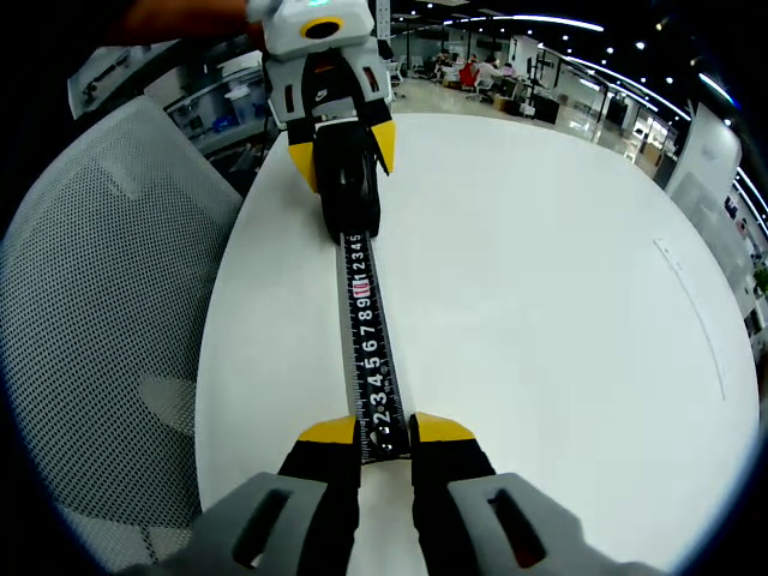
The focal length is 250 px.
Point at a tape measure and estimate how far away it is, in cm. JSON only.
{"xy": [382, 420], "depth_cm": 11.7}
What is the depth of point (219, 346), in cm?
15.0
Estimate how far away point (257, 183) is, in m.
0.281
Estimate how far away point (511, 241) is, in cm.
20.3
